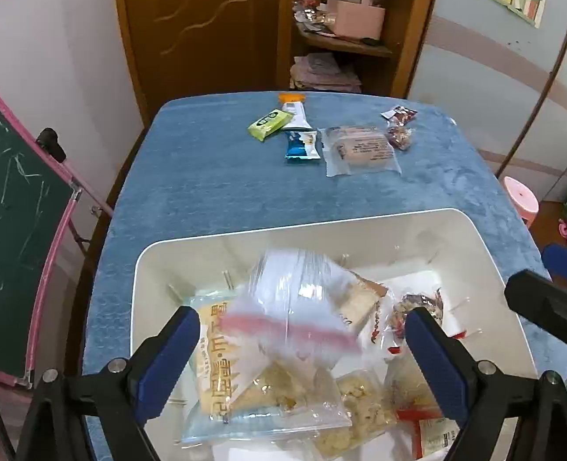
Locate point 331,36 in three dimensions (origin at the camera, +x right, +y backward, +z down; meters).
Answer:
(0.162, -0.783, -0.705)

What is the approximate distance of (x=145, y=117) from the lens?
1.475m

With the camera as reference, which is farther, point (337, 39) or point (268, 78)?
point (268, 78)

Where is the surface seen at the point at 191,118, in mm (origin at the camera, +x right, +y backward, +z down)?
(-181, -473, -217)

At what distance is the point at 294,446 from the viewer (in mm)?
183

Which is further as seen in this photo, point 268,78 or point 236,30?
point 268,78

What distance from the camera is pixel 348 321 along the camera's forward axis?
0.730 feet

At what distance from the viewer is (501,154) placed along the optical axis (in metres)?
1.019

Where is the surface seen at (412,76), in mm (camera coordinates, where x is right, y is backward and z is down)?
(438, -750, -540)

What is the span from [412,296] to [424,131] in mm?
390

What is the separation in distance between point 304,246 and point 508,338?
22.1 centimetres

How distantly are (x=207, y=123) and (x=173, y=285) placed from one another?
333 millimetres

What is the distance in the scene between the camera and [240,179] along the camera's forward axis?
37.1 cm

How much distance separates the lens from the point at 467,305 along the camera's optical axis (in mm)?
232

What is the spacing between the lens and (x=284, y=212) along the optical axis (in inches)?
13.34

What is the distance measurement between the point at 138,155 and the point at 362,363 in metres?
0.454

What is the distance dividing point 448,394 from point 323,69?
4.194 feet

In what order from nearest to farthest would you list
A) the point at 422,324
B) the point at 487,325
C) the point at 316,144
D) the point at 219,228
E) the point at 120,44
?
the point at 422,324, the point at 487,325, the point at 219,228, the point at 316,144, the point at 120,44

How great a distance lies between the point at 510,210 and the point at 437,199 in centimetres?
17.2

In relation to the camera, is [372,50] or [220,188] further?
[372,50]

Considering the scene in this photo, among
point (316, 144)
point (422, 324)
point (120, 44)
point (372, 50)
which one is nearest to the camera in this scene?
point (422, 324)

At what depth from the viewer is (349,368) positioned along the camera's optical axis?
22.6 cm

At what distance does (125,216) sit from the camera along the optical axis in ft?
1.089
